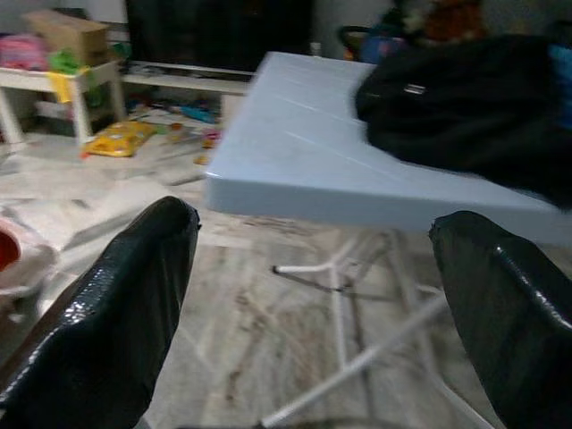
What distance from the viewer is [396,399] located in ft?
2.976

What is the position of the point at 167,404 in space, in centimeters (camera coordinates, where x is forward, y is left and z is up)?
(84.2, 28.5, -44.6)

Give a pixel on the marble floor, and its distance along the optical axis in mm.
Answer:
(295, 313), 1082 mm

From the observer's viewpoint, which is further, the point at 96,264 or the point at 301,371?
the point at 301,371

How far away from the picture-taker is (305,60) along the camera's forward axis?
3.001ft

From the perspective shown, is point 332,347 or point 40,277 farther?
point 332,347

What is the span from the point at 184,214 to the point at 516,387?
78 millimetres

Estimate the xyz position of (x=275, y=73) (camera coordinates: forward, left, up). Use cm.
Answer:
(79.2, 2.9, 31.0)

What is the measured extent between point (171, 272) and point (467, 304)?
0.068 metres

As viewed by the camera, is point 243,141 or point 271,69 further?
point 271,69

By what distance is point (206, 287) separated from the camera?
3.692 ft

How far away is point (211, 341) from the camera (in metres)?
0.979

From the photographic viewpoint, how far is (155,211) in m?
0.082

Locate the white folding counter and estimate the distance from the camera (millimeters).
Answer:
(295,152), 461 millimeters

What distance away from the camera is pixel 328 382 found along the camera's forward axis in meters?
0.779

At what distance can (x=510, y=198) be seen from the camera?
16.20 inches

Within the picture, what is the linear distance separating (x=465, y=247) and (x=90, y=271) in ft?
0.258

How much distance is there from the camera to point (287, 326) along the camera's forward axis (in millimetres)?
1042

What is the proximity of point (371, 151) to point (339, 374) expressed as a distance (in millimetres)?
512
